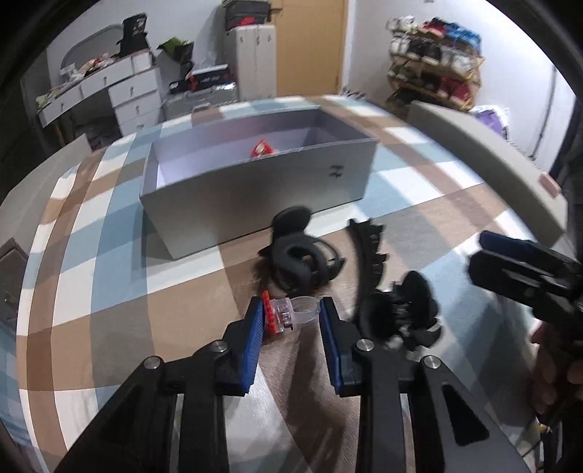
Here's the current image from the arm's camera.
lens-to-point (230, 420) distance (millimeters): 88
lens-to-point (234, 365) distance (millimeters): 68
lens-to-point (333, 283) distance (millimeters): 149
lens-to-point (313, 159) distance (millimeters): 152
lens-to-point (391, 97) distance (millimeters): 1363
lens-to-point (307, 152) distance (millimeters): 145
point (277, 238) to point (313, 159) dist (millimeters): 61
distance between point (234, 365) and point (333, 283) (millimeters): 96
